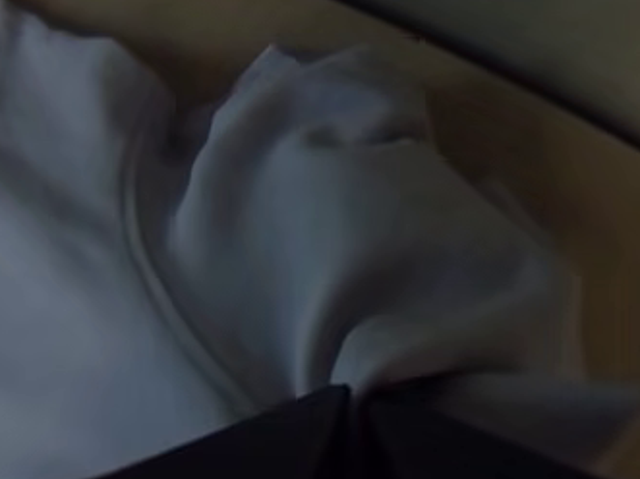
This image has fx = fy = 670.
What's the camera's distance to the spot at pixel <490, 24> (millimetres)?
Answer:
242 millimetres
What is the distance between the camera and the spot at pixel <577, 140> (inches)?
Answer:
9.1 inches
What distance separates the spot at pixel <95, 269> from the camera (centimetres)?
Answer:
19.9 centimetres
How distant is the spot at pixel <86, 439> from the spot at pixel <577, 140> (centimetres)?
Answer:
19.9 centimetres
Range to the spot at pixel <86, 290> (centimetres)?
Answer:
19.8 centimetres
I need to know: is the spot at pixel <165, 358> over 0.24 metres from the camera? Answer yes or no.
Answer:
No
